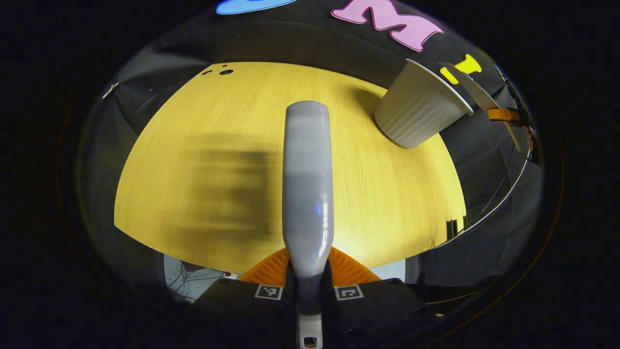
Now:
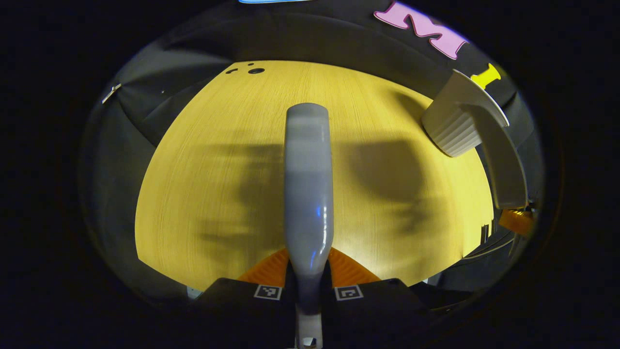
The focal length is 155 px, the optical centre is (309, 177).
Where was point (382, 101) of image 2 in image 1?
[336, 96]
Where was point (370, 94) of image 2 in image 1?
[325, 90]
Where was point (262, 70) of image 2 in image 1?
[232, 71]
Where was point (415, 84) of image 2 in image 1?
[382, 82]
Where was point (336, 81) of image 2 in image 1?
[295, 79]
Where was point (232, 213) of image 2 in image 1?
[182, 182]
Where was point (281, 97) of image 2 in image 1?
[239, 94]
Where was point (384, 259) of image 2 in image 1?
hidden
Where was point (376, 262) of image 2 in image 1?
hidden
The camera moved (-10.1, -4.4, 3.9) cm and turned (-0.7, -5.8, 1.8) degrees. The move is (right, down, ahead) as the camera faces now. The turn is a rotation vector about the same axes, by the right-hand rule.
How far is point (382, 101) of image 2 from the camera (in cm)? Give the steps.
In image 1: (336, 96)
Lens distortion: too large to triangulate
Depth by eye ~ 36.6 cm
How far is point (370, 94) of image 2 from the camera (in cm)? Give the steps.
In image 1: (325, 90)
Lens distortion: too large to triangulate
Depth by eye ~ 37.2 cm
